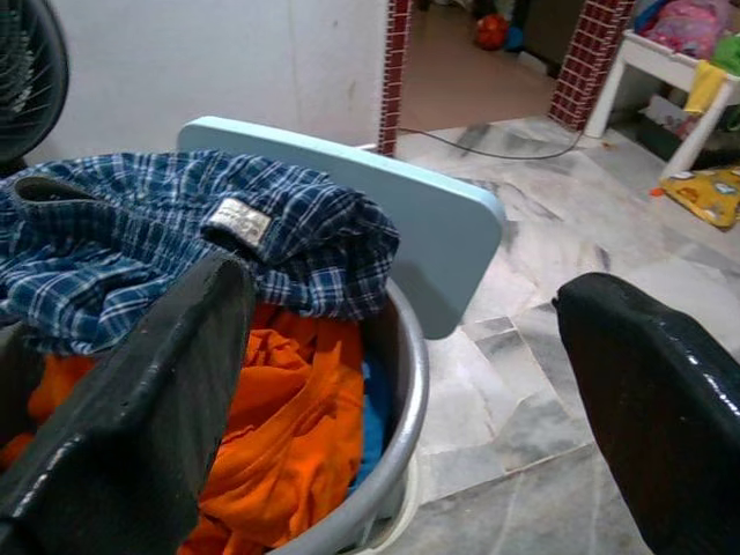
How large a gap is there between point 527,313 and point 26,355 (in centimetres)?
111.7

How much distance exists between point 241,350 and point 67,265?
0.854 ft

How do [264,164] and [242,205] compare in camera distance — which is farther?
[264,164]

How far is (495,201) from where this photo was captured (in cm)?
45.5

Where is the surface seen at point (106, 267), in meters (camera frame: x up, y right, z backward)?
(0.004, -0.163, -0.290)

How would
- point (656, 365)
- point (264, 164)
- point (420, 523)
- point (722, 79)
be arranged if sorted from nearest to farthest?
point (656, 365)
point (264, 164)
point (420, 523)
point (722, 79)

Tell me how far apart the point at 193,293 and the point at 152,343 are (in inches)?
0.59

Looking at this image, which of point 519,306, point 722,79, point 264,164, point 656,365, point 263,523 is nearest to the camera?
point 656,365

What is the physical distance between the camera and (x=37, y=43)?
53.1 centimetres

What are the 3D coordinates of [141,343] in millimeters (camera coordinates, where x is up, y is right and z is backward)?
(-10, -31, -65)

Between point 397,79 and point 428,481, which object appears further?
point 397,79

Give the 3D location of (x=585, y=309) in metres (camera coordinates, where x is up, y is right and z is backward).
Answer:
(-0.007, 0.043, -0.090)

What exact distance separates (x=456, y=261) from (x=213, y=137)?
30.9 centimetres

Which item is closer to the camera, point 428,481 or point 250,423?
point 250,423

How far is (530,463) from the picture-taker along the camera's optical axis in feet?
3.135

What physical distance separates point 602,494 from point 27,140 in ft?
3.687

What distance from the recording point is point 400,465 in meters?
0.308

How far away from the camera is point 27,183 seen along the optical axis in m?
0.291

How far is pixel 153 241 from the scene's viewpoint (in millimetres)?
309

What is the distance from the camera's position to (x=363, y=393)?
0.412 m

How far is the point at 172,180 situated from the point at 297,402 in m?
0.201

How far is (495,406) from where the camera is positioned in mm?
1042

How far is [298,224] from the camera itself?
348mm
